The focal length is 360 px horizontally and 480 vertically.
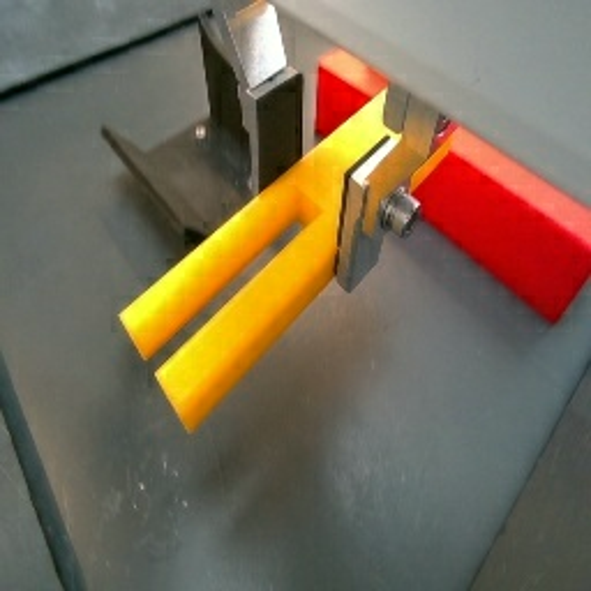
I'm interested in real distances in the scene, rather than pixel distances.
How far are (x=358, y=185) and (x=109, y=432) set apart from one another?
0.172 meters

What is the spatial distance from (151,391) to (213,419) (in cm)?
4.0

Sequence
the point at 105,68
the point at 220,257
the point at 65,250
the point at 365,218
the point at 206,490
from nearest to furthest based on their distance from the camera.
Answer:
the point at 365,218 < the point at 220,257 < the point at 206,490 < the point at 65,250 < the point at 105,68

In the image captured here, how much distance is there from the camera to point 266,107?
0.129 m

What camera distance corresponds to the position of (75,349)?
0.737ft

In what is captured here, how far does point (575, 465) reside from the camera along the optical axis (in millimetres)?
171

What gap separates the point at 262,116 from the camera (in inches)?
5.10

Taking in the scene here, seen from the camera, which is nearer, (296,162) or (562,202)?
(296,162)

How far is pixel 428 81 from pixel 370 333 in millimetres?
177

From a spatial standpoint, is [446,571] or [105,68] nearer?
[446,571]

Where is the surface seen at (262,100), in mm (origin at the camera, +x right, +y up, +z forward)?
(-9, 52, 127)

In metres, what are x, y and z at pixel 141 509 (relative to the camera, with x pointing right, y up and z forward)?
(-0.073, -0.079, 0.179)

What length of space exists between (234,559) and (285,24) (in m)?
0.468

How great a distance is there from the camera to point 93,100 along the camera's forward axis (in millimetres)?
373

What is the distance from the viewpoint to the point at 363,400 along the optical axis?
0.208 meters

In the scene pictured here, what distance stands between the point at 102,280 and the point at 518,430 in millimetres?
272

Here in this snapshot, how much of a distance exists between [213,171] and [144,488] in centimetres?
19.3

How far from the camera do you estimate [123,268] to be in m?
0.258

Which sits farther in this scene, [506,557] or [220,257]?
[506,557]

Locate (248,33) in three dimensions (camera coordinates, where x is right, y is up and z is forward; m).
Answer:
(-0.014, 0.066, 0.120)

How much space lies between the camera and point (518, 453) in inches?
7.60

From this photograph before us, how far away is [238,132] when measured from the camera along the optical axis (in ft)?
1.041

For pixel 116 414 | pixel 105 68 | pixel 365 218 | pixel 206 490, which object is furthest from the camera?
pixel 105 68
